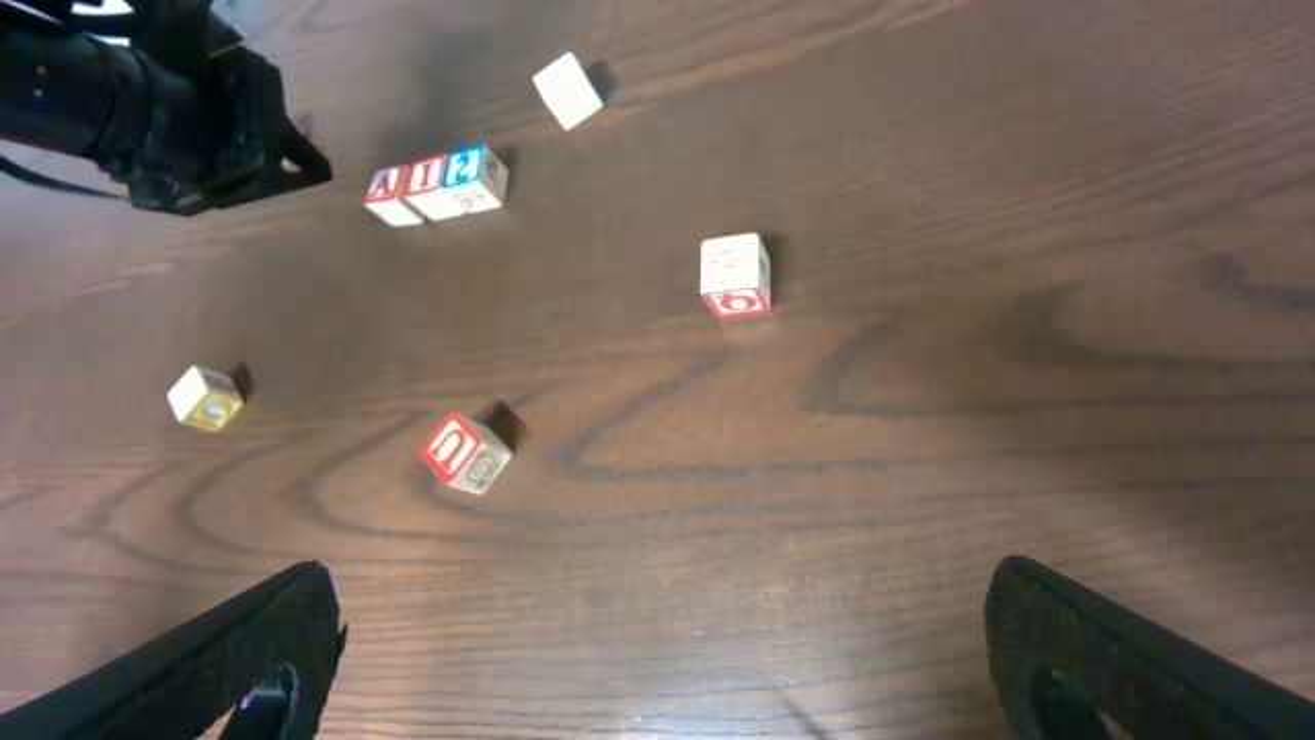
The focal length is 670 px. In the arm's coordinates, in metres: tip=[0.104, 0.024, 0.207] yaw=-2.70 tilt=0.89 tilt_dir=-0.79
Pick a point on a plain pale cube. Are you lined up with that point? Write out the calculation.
Plain pale cube: at (568, 93)
Going straight down, the gripper lands at: (847, 632)
Error right in the picture ≈ -0.140 m
Error up in the picture ≈ 0.324 m
Picture right, in the arm's axes = (cos(yaw), sin(yaw)) = (cos(-2.70), sin(-2.70)) = (-0.904, -0.427)
Picture up, in the arm's axes = (-sin(yaw), cos(yaw)) = (0.427, -0.904)
Move = error right * picture right + error up * picture up = -0.140 * (-0.904, -0.427) + 0.324 * (0.427, -0.904) = (0.265, -0.233) m
Target = tip + move = (0.104, 0.024) + (0.265, -0.233) = (0.369, -0.209) m
Distance to move = sqrt(0.265^2 + (-0.233)^2) = 0.353 m
Lined up (within 0.02 m)? 0.353 >= 0.02, so no
